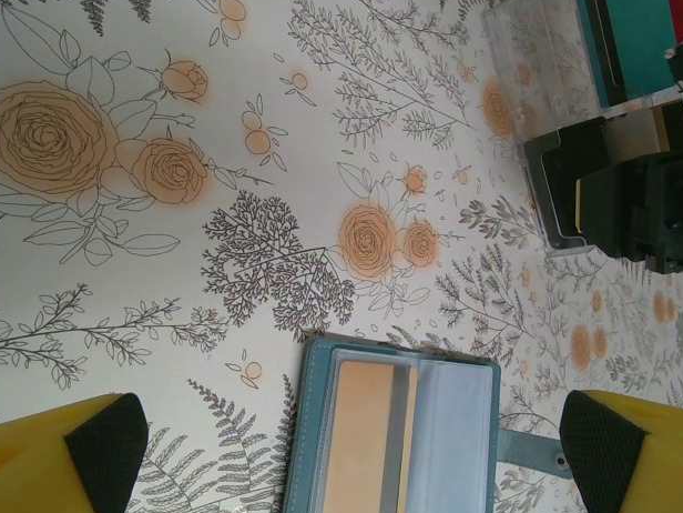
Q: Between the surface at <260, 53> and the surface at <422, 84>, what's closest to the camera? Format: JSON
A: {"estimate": "surface at <260, 53>"}
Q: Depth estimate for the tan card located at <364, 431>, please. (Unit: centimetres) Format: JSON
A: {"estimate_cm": 21.1}
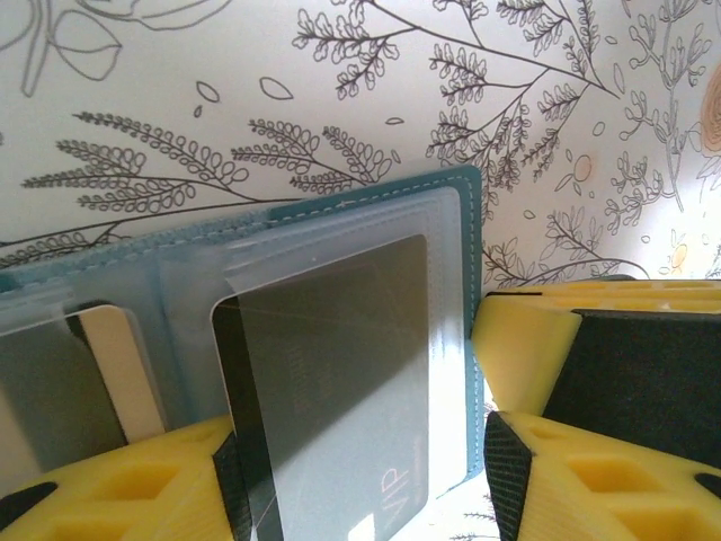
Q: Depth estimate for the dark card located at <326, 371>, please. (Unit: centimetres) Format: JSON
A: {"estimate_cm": 9.1}
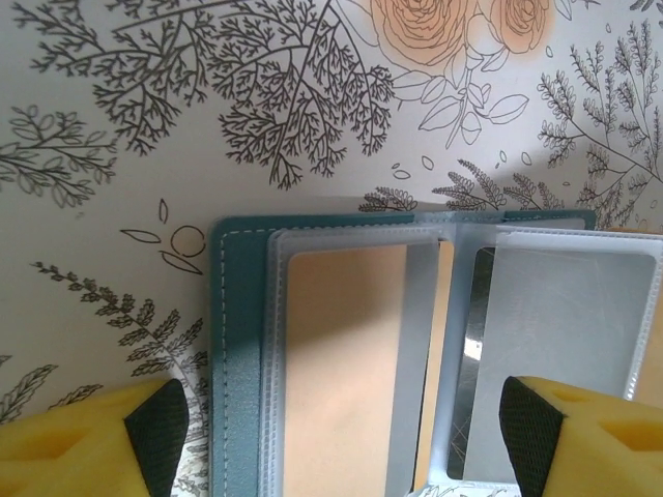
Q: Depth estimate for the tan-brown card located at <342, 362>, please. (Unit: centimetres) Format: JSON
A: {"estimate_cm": 10.7}
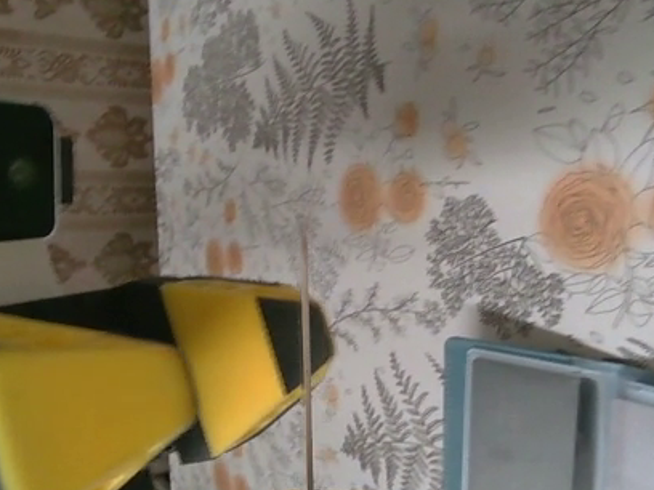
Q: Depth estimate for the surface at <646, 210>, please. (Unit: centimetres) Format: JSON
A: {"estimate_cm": 23.2}
